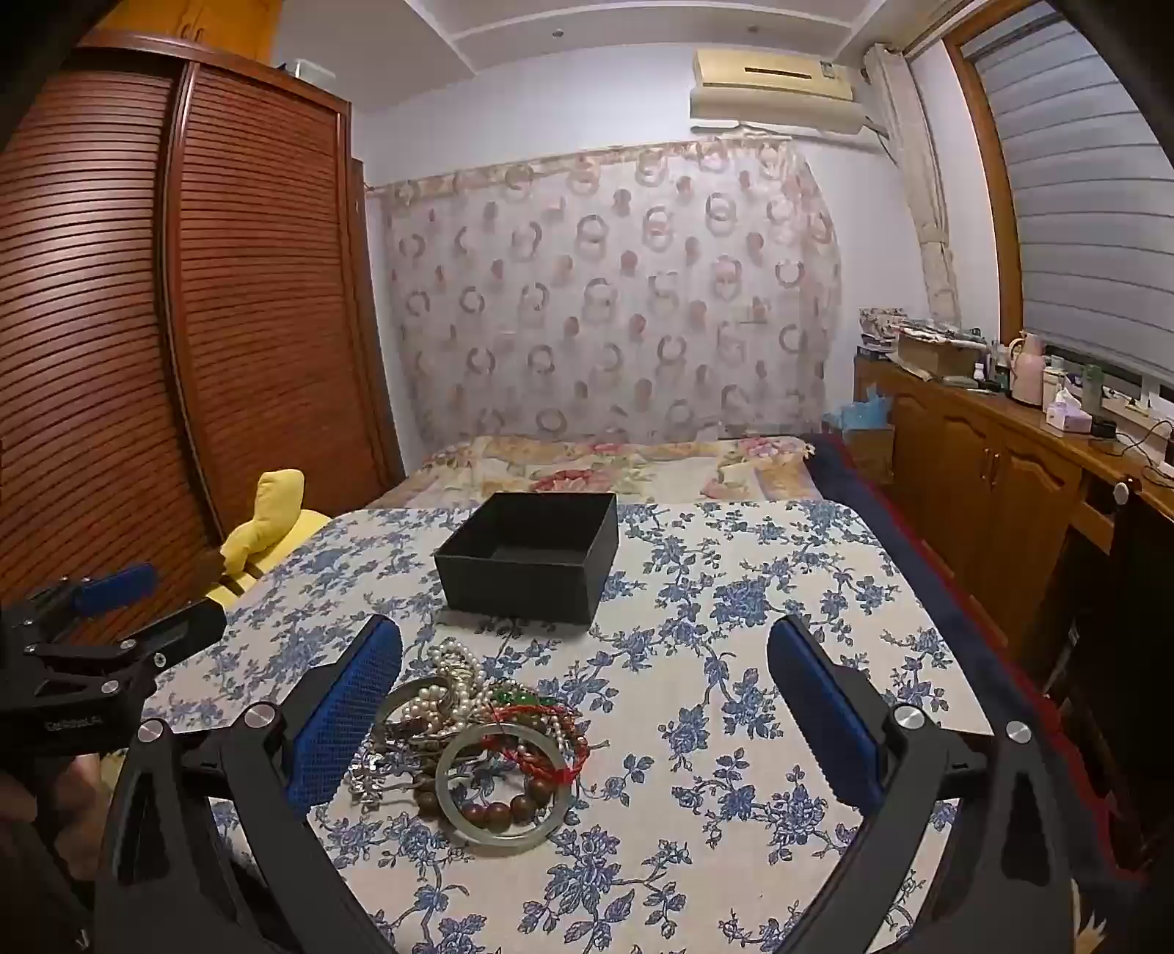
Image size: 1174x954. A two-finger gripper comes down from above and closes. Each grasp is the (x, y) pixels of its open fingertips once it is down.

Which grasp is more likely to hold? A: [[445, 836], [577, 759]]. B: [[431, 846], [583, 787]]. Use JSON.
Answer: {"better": "A", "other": "slips"}

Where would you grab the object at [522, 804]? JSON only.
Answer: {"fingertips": [[431, 816], [580, 757]]}

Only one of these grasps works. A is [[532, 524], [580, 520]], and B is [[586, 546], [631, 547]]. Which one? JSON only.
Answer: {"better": "B", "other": "too_narrow"}

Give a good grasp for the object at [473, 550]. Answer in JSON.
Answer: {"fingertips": [[579, 553], [635, 545]]}

